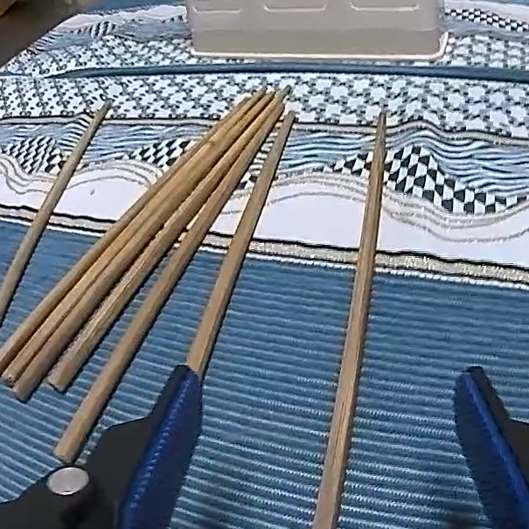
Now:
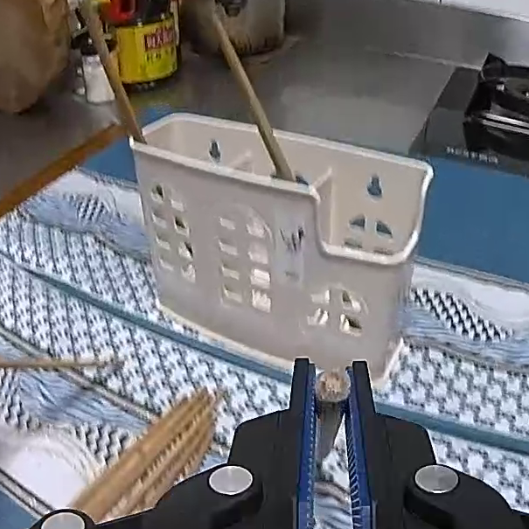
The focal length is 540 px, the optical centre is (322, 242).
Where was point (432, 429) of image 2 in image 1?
[502, 80]
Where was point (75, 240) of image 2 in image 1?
[94, 43]
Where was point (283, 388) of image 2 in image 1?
[345, 75]
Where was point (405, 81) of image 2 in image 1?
out of view
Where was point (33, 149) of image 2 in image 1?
[27, 28]
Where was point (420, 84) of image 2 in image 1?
out of view
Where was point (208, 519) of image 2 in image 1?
on the gripper
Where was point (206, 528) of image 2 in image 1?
on the gripper
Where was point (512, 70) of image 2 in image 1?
out of view
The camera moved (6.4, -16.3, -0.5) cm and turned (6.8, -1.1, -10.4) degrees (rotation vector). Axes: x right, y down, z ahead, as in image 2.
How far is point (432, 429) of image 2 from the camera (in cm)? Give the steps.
In image 1: (502, 80)
Lens distortion: too large to triangulate
Depth: about 33.3 cm
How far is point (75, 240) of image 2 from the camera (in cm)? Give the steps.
In image 1: (94, 43)
Lens distortion: too large to triangulate
Depth: about 47.7 cm
